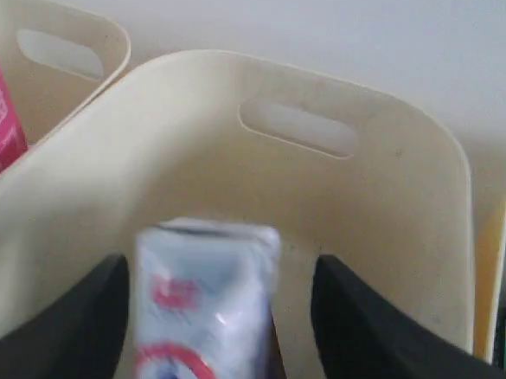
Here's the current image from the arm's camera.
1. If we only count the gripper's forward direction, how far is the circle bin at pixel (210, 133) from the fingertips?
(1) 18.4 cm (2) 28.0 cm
1
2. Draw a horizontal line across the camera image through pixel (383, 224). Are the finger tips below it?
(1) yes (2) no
1
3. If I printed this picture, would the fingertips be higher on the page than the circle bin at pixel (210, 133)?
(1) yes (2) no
2
